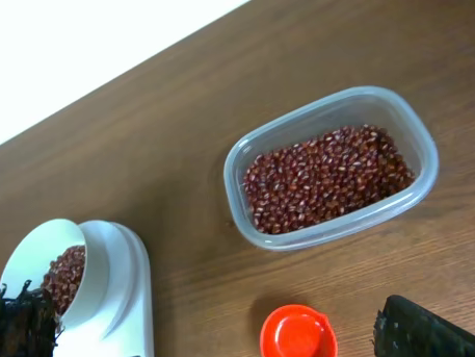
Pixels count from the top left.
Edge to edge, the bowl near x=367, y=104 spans 160 mm.
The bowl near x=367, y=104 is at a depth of 289 mm.
